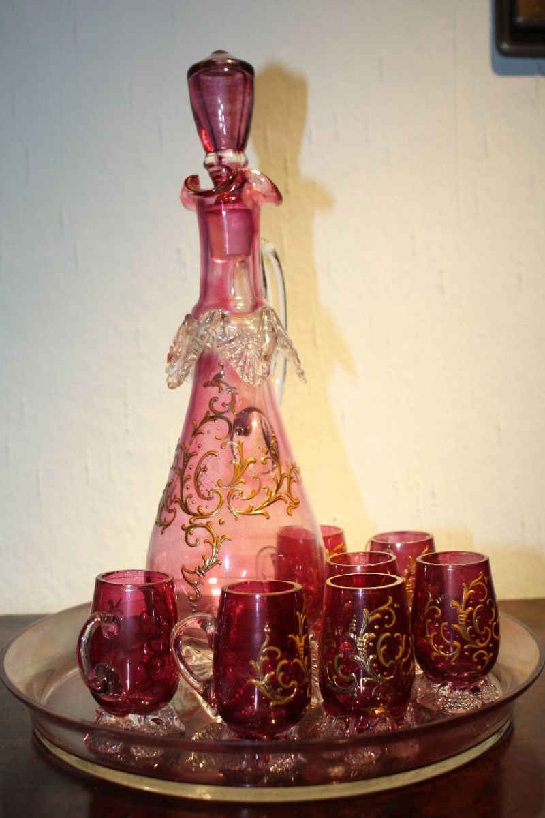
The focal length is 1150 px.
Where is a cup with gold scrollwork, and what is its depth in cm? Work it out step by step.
Pixel: (365, 649)
Opposite edges: (365, 573), (367, 727)
Apparent size = √((367 - 365)² + (727 - 573)²) = 154 px
Real size ≈ 6.4 cm
Distance = focal length × real size / apparent size = 1150 × 6.4 / 154 = 47.8 cm
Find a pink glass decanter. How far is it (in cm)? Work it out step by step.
Pixel: (233, 383)
Opposite edges: (212, 612), (221, 52)
Apparent size = √((221 - 212)² + (612 - 52)²) = 560 px
Real size ≈ 27.8 cm
Distance = focal length × real size / apparent size = 1150 × 27.8 / 560 = 57.1 cm
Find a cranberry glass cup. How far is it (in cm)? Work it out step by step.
Pixel: (253, 656)
Opposite edges: (249, 581), (257, 736)
Apparent size = √((257 - 249)² + (736 - 581)²) = 155 px
Real size ≈ 6.4 cm
Distance = focal length × real size / apparent size = 1150 × 6.4 / 155 = 47.5 cm
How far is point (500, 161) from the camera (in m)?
0.756
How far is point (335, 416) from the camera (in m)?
0.759
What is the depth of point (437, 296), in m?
0.756
